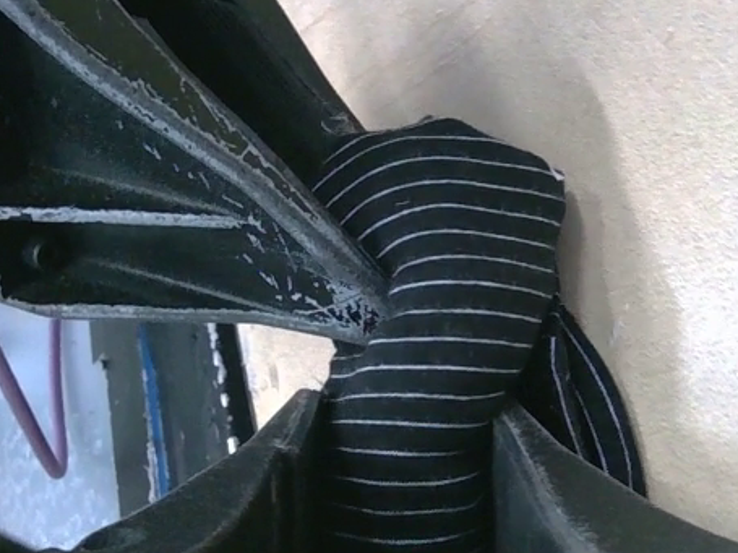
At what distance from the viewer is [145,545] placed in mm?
68

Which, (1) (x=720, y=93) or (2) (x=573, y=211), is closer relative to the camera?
(1) (x=720, y=93)

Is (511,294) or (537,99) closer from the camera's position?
(511,294)

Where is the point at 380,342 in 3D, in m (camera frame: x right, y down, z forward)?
(0.002, 0.012, 0.130)

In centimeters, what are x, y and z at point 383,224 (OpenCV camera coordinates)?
(0.3, -1.0, 13.7)

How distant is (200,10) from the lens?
0.454ft

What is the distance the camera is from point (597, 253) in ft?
0.477

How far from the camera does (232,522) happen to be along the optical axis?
77 mm

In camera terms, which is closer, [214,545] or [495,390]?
[214,545]

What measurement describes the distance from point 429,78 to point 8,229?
4.41 inches

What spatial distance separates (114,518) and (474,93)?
0.890 ft

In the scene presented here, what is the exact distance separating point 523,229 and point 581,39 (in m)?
0.049

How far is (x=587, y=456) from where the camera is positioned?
5.20 inches

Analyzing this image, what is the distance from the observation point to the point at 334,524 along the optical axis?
12.6 centimetres

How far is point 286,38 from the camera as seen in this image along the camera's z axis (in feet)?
0.470

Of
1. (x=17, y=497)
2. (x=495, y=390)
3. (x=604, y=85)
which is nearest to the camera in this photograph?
(x=495, y=390)

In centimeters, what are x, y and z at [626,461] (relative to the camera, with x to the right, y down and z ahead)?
(4.9, 3.5, 12.9)

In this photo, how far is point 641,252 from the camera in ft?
0.451

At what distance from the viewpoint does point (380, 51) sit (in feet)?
0.708

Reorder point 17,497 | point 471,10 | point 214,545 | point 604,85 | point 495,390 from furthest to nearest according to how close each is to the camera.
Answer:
1. point 17,497
2. point 471,10
3. point 604,85
4. point 495,390
5. point 214,545

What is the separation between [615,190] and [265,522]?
9.8cm

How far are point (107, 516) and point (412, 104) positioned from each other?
0.263 metres

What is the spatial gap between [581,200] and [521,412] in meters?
0.052
